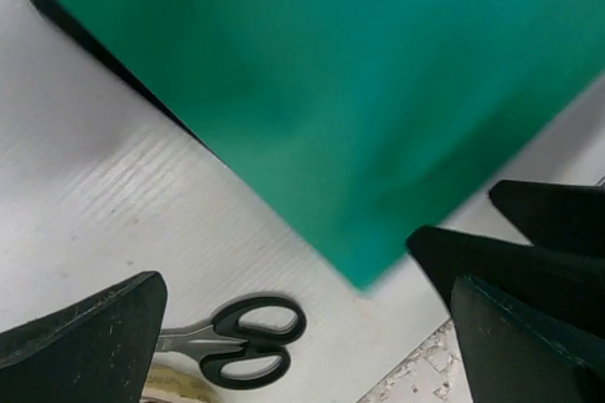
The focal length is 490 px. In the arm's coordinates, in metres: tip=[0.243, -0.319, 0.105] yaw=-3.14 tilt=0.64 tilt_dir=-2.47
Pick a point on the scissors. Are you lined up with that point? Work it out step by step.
Scissors: pixel (219, 341)
Going straight down, the gripper lands at: (221, 189)
Offset right in the picture ~ -0.010 m
Offset up in the picture ~ -0.082 m
Picture right, in the arm's axes = (cos(yaw), sin(yaw)) = (cos(-3.14), sin(-3.14)) = (-1.000, -0.002)
Picture up, in the arm's axes = (-sin(yaw), cos(yaw)) = (0.002, -1.000)
Move = offset right * picture right + offset up * picture up = -0.010 * (-1.000, -0.002) + (-0.082) * (0.002, -1.000) = (0.010, 0.082) m
Goal = tip + move = (0.243, -0.319) + (0.010, 0.082) = (0.253, -0.237) m
Length of the move = sqrt(0.010**2 + 0.082**2) = 0.083 m
Lined up (within 0.02 m)? 0.083 >= 0.02, so no
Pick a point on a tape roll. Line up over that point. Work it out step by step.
Tape roll: pixel (171, 391)
Going straight down, the gripper lands at: (221, 189)
Offset right in the picture ~ -0.038 m
Offset up in the picture ~ -0.093 m
Picture right, in the arm's axes = (cos(yaw), sin(yaw)) = (cos(-3.14), sin(-3.14)) = (-1.000, -0.002)
Picture up, in the arm's axes = (-sin(yaw), cos(yaw)) = (0.002, -1.000)
Move = offset right * picture right + offset up * picture up = -0.038 * (-1.000, -0.002) + (-0.093) * (0.002, -1.000) = (0.038, 0.093) m
Goal = tip + move = (0.243, -0.319) + (0.038, 0.093) = (0.281, -0.226) m
Length of the move = sqrt(0.038**2 + 0.093**2) = 0.100 m
Lined up before the move (within 0.02 m)? 0.100 >= 0.02, so no
